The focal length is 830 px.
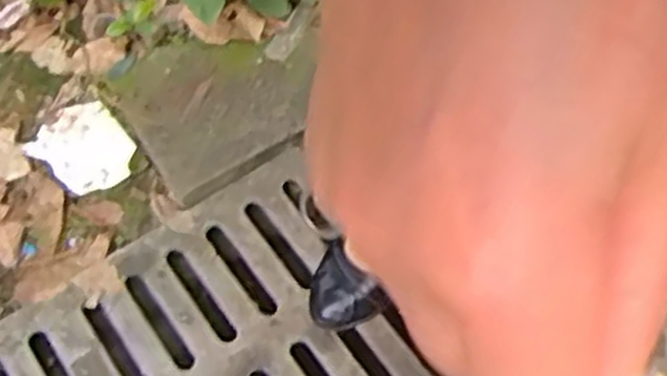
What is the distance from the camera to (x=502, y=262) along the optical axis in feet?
0.410

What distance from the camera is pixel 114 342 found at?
0.887 metres

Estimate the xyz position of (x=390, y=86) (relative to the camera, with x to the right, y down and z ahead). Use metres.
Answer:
(0.009, -0.017, 0.137)

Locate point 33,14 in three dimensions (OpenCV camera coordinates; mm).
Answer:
(-374, -215, 1046)

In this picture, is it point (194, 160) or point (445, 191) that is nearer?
point (445, 191)

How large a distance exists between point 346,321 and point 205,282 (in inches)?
6.62

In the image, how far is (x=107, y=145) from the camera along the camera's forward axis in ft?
3.251

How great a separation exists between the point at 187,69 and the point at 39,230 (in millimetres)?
263

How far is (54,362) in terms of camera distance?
904 millimetres

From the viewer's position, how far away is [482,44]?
0.127 metres

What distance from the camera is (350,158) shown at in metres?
0.145

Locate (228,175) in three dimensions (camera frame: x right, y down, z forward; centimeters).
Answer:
(-12.3, -1.4, 97.6)

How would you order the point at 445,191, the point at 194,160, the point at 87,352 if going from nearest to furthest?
the point at 445,191
the point at 87,352
the point at 194,160

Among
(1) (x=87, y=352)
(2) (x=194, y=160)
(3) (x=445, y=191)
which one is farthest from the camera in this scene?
(2) (x=194, y=160)

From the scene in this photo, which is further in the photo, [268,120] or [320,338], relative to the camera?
[268,120]

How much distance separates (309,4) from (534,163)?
970 mm

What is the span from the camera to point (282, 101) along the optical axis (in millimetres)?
1008

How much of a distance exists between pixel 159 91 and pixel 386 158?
35.90 inches

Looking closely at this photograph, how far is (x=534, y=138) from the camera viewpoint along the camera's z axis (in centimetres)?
12.5

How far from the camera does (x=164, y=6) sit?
1027 mm

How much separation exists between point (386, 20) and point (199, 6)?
2.705 ft

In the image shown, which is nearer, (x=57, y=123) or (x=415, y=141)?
(x=415, y=141)

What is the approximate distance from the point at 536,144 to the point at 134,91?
93.7 centimetres
